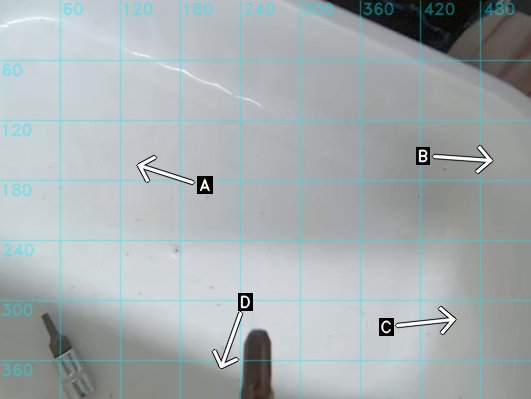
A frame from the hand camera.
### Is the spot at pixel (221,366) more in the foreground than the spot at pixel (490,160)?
No

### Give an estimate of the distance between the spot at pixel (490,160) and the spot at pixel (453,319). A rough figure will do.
66 millimetres

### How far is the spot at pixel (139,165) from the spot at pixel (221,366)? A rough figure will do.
84 millimetres

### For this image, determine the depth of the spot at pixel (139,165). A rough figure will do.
183 millimetres

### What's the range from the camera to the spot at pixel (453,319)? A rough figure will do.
180 millimetres

